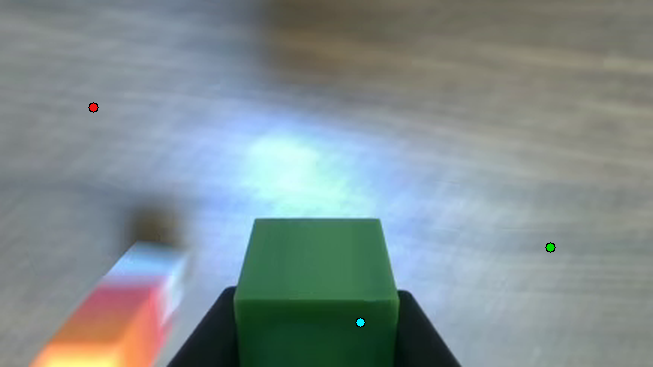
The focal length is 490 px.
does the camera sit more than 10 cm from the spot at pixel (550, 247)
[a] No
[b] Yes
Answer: [b]
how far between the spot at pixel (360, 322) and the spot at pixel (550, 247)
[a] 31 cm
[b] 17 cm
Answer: [b]
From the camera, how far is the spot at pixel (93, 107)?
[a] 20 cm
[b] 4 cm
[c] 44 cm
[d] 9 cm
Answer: [a]
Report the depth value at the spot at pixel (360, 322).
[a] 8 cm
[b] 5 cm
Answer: [a]
